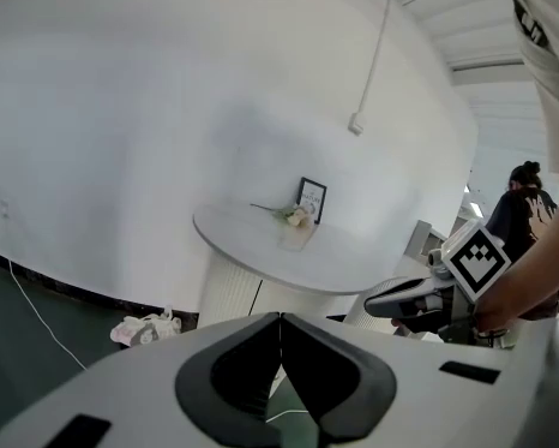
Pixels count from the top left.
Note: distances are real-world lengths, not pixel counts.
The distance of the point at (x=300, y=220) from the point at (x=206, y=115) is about 569 mm.
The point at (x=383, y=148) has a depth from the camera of 982 mm.
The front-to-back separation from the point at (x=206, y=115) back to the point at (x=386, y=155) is 357 mm.
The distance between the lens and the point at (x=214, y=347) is 68 mm.
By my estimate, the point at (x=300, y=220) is 673 mm from the camera.
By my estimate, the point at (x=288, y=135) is 783 mm from the camera.
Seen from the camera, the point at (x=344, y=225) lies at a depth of 1045 mm.
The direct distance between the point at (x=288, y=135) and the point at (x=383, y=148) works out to 637 mm.
